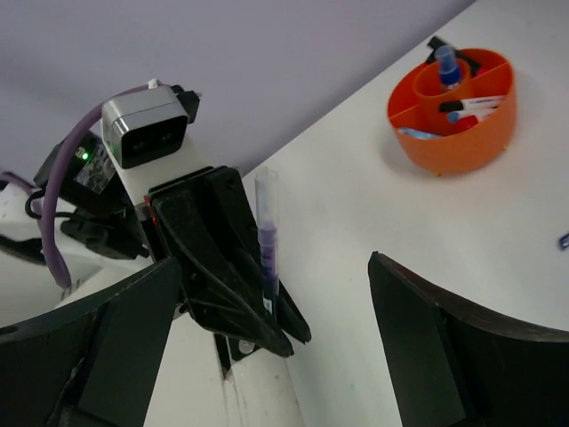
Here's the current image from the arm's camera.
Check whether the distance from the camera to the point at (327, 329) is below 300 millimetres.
no
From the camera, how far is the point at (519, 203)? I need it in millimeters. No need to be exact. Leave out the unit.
411
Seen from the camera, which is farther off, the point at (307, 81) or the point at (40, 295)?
point at (40, 295)
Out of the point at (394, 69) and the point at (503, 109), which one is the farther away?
point at (394, 69)
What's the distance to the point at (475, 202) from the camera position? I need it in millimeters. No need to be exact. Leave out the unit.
441
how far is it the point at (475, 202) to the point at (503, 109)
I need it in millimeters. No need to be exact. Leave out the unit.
114
